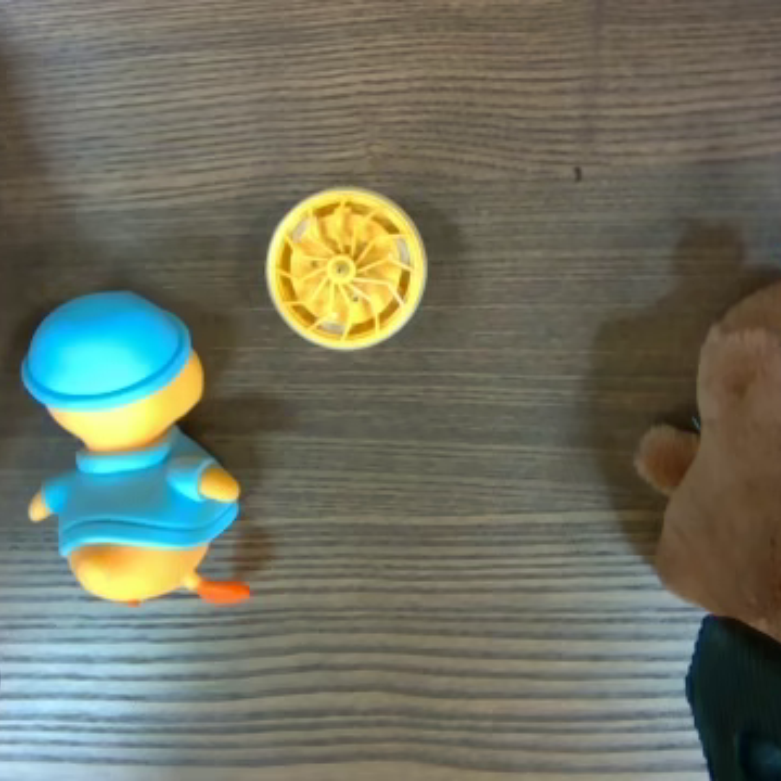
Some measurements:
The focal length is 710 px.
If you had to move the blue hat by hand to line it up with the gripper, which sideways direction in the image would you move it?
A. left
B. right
B.
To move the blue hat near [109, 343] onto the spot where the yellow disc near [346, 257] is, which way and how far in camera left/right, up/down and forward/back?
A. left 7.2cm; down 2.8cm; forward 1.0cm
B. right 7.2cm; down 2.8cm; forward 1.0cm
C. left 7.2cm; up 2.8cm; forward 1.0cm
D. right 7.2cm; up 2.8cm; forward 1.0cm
D.
